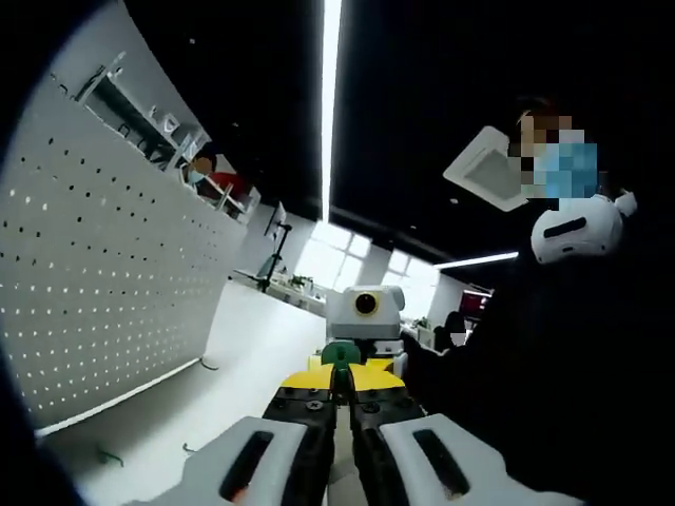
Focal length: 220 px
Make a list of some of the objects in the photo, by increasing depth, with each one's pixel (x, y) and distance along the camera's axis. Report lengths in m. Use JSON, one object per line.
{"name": "computer monitor", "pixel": [278, 217], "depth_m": 2.164}
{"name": "red object", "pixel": [223, 179], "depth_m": 3.741}
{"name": "green potted plant", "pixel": [296, 281], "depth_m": 3.936}

